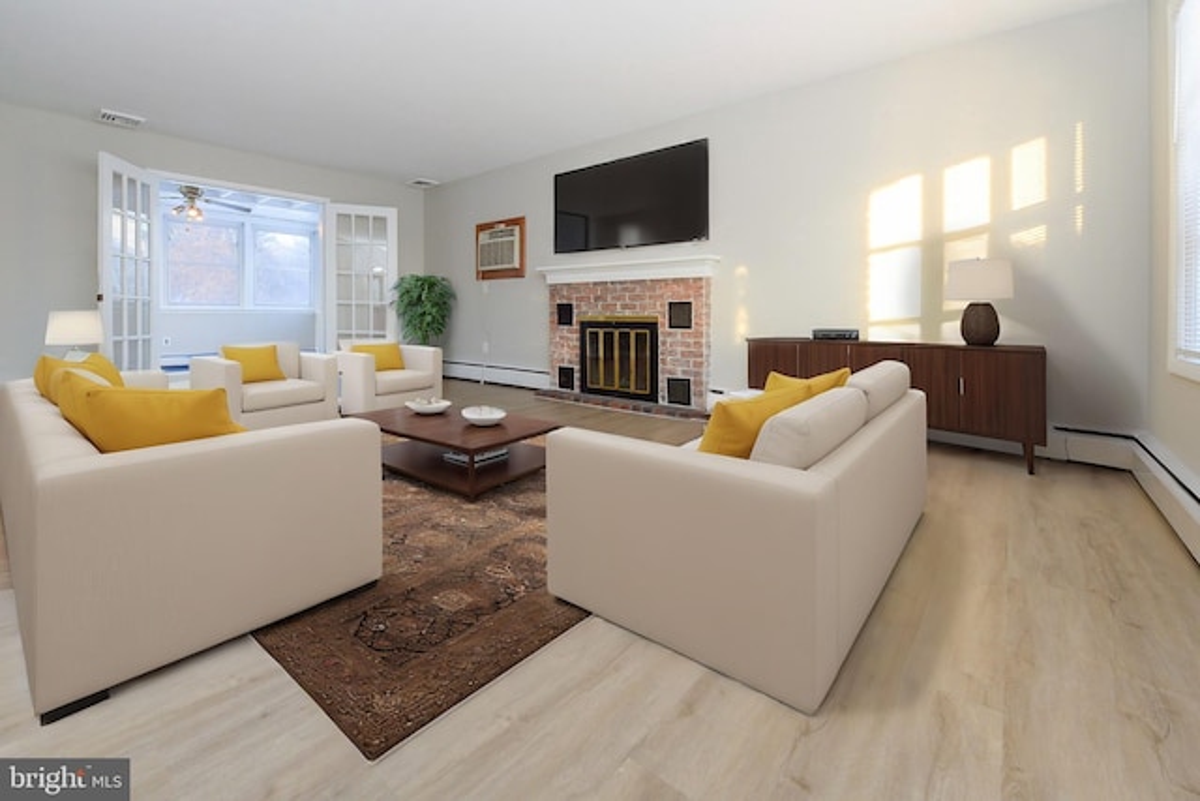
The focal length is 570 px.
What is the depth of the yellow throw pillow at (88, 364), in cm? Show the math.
Edge pixels: (34, 385), (115, 364)
Physical size ≈ 33.0 cm
Apparent size = √((115 − 34)² + (385 − 364)²) = 84 px
Distance = focal length × physical size ÷ apparent size = 570 × 33.0 ÷ 84 = 223.9 cm
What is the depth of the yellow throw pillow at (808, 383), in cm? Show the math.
Edge pixels: (764, 385), (847, 380)
Physical size ≈ 30.0 cm
Apparent size = √((847 − 764)² + (385 − 380)²) = 83 px
Distance = focal length × physical size ÷ apparent size = 570 × 30.0 ÷ 83 = 206.0 cm
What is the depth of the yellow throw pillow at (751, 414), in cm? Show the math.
Edge pixels: (698, 449), (807, 392)
Physical size ≈ 34.0 cm
Apparent size = √((807 − 698)² + (449 − 392)²) = 123 px
Distance = focal length × physical size ÷ apparent size = 570 × 34.0 ÷ 123 = 157.6 cm
